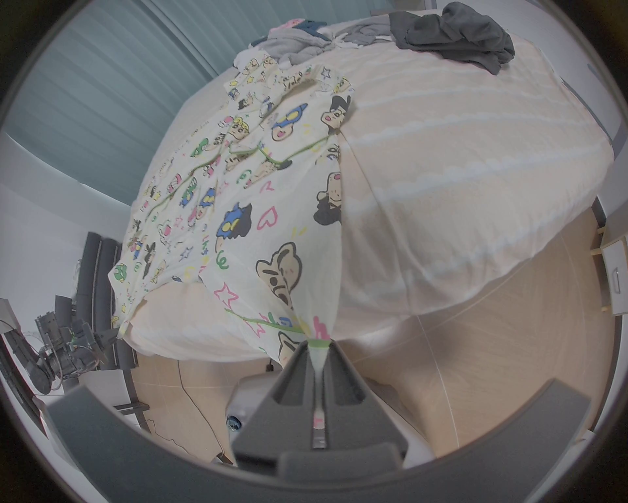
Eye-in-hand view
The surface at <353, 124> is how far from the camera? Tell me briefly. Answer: The distance between the lens and the surface at <353, 124> is 0.173 m.
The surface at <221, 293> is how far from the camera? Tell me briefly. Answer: The distance between the lens and the surface at <221, 293> is 0.132 m.
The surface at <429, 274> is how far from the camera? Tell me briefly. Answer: The distance between the lens and the surface at <429, 274> is 0.128 m.
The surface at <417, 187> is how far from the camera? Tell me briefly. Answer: The distance between the lens and the surface at <417, 187> is 0.129 m.
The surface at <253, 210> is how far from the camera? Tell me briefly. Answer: The distance between the lens and the surface at <253, 210> is 0.152 m.
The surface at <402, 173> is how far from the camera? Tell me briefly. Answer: The distance between the lens and the surface at <402, 173> is 0.137 m.
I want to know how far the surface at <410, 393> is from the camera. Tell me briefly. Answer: The depth of the surface at <410, 393> is 0.376 m.
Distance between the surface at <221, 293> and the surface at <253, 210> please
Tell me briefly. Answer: The surface at <221, 293> and the surface at <253, 210> are 0.080 m apart.
